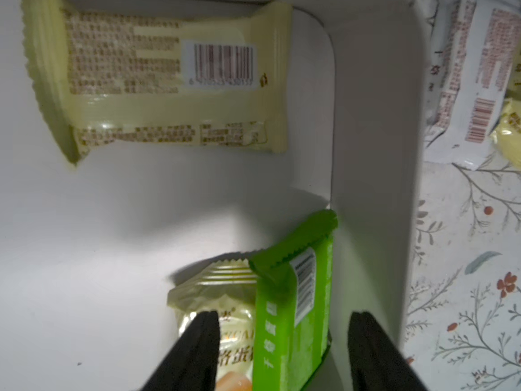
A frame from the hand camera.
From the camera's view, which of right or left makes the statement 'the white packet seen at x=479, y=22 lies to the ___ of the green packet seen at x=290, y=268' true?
right
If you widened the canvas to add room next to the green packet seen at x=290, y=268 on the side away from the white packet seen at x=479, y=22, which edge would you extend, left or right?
left
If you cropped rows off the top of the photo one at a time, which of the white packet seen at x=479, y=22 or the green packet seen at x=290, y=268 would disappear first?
the white packet
